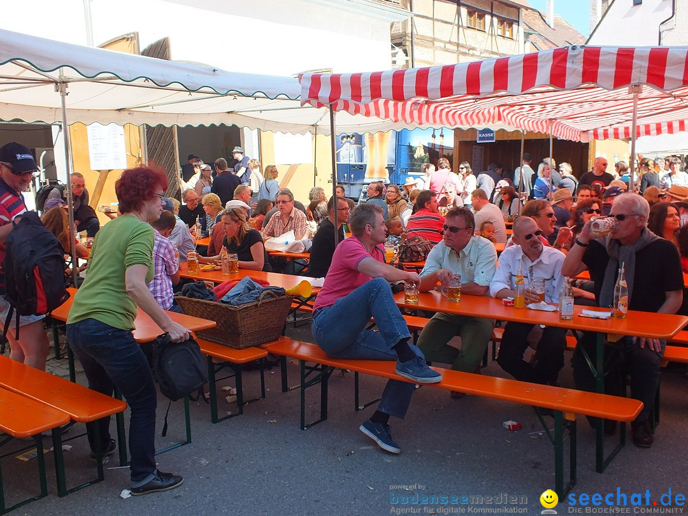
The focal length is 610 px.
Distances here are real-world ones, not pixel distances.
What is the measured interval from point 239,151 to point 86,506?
11.6 meters

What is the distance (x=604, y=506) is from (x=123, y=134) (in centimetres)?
850

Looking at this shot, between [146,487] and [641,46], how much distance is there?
403 centimetres

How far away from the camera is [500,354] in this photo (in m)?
4.11

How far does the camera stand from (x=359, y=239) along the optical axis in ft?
12.7

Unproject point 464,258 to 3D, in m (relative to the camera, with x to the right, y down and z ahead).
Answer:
(0.86, 0.00, 4.38)

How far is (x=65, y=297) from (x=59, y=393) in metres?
0.64

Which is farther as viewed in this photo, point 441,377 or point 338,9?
point 338,9

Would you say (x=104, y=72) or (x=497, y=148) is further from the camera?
(x=497, y=148)

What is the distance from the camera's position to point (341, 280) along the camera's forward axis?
3865 mm

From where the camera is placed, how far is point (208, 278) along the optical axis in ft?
17.4

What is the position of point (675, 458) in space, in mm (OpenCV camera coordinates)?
(1871, 1134, 3443)

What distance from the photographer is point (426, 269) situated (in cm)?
445

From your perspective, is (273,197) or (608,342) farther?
(273,197)

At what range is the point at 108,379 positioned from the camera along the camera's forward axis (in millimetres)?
3430

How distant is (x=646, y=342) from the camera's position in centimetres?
360

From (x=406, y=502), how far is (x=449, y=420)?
1.09 meters

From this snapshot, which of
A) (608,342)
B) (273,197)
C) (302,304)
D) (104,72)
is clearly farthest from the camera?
(273,197)

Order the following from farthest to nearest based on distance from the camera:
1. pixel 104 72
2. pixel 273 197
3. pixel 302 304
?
pixel 273 197
pixel 302 304
pixel 104 72

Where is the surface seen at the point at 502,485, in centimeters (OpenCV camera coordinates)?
(84, 120, 321)

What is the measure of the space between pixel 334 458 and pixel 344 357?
60 centimetres

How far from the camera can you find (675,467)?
334 cm

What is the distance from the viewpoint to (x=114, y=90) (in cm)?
641
